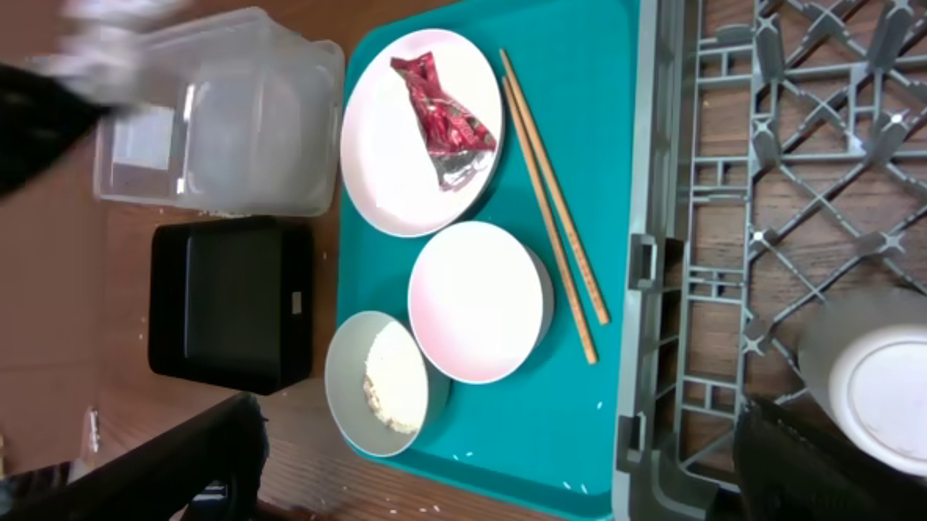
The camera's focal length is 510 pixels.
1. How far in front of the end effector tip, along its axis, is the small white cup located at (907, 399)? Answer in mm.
76
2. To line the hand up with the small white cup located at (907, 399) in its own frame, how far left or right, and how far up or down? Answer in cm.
right: 15.3, then down: 6.3
